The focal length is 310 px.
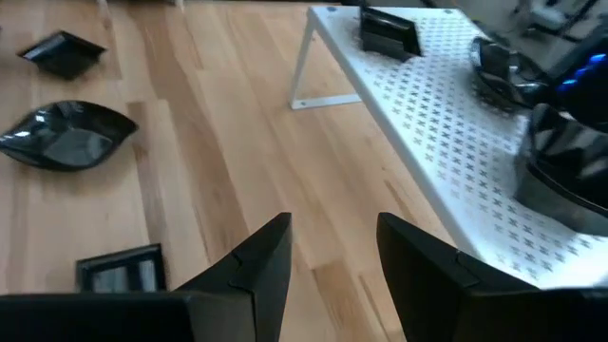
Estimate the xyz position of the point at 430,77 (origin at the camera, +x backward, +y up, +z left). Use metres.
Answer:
(-0.291, 0.089, -0.116)

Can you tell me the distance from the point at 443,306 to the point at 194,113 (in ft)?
1.19

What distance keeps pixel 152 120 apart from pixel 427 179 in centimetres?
30.3

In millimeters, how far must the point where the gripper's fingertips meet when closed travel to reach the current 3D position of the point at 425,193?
128

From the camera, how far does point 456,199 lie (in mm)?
210

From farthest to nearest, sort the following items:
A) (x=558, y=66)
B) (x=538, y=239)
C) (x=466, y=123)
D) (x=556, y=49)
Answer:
(x=556, y=49)
(x=558, y=66)
(x=466, y=123)
(x=538, y=239)

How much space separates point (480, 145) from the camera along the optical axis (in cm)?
25.2

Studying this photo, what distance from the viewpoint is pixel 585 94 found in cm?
221.7

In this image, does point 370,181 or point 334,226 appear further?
point 370,181

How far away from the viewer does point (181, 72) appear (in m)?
0.40

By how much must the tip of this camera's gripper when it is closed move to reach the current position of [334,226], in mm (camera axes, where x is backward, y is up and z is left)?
(-224, -41, -17)

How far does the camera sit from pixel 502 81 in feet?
0.89

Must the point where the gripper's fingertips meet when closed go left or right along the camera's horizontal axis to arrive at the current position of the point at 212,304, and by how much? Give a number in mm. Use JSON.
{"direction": "left", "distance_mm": 23}

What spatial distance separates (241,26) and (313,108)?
0.655 ft

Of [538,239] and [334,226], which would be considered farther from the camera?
[334,226]

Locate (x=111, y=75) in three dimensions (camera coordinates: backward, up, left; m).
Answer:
(-0.373, 0.117, 0.242)

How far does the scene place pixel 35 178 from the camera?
0.927ft

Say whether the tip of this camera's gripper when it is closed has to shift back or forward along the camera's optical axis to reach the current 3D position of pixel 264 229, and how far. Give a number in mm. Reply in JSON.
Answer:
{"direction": "back", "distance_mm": 20}

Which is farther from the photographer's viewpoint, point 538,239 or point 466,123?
point 466,123

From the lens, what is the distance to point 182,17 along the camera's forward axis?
469 mm

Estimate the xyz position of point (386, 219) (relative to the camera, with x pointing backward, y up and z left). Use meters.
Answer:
(-0.097, -0.015, -0.024)

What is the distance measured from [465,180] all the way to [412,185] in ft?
0.56

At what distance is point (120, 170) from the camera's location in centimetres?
30.8

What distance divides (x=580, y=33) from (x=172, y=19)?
3818 mm

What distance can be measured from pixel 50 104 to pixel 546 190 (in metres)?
0.43

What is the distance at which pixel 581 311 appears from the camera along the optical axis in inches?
1.39

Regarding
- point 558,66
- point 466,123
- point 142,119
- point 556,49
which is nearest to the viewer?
point 466,123
